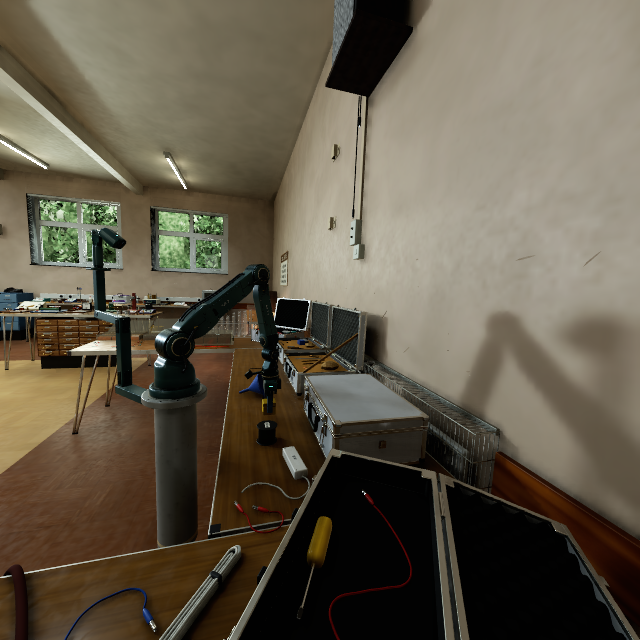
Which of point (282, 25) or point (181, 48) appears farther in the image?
point (181, 48)

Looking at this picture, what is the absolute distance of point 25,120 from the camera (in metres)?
3.748

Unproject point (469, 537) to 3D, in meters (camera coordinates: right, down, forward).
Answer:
(0.248, 0.361, 0.468)

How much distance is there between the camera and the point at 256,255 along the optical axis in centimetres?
690.7

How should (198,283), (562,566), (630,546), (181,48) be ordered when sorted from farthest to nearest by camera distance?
1. (198,283)
2. (181,48)
3. (630,546)
4. (562,566)

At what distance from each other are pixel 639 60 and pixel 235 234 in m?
6.903

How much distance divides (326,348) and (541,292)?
1583mm

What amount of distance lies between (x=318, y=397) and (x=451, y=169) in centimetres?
93.4

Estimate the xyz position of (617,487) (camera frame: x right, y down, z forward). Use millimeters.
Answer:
(578, 326, 549)

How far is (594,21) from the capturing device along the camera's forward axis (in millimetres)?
593

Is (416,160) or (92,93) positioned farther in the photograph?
(92,93)

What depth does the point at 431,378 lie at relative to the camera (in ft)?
3.586

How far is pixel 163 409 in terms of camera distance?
802 millimetres

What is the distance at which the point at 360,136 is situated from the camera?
1787 millimetres

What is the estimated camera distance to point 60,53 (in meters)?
2.607

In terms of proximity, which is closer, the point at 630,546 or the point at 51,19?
the point at 630,546

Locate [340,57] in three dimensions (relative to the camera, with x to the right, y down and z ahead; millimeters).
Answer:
(101, -1291, 1390)

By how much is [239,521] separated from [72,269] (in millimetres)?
7489

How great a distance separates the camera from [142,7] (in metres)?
2.137

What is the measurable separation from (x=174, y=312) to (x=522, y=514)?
23.422 ft

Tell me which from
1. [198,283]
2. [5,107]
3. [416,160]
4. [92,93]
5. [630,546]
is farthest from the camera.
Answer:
[198,283]

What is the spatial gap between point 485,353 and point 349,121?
74.46 inches

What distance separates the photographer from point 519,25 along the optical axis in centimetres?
75.6
